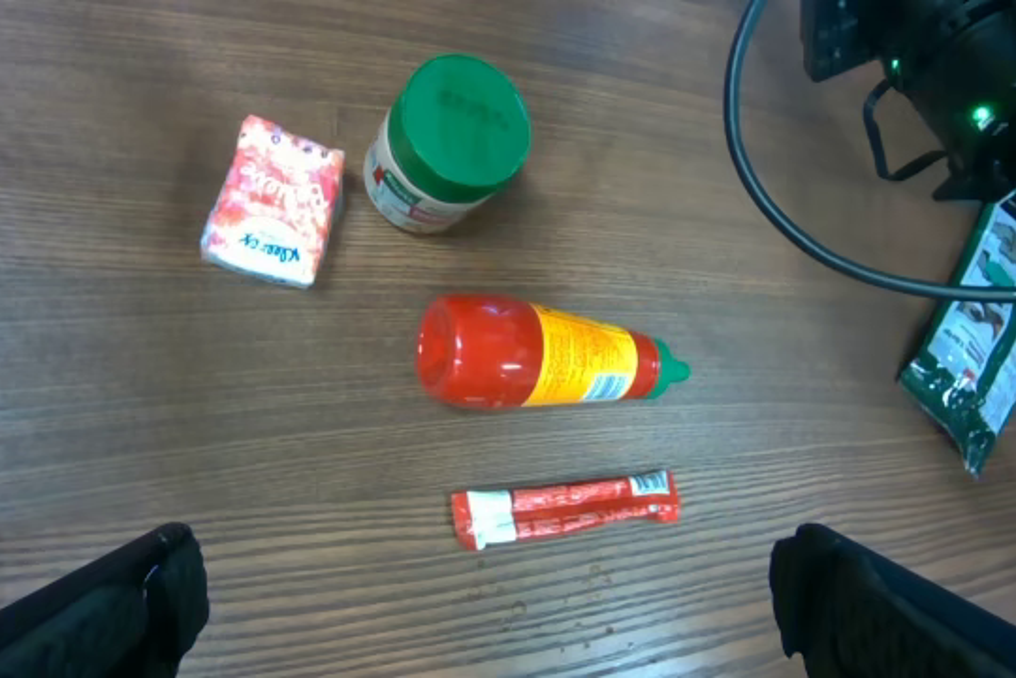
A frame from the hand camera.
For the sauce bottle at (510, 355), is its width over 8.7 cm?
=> no
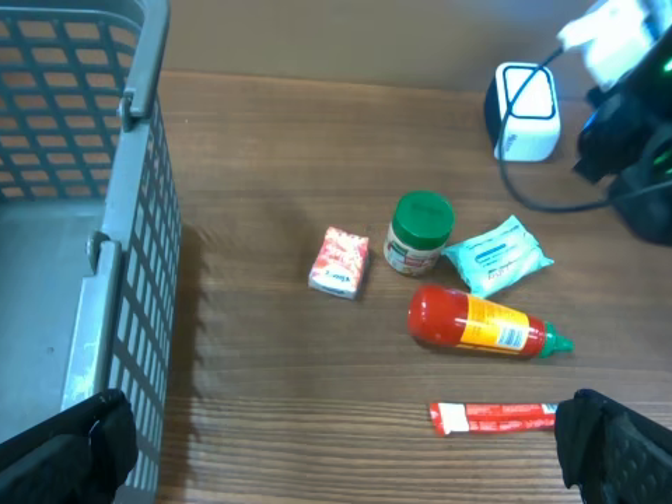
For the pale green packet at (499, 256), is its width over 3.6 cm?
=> yes
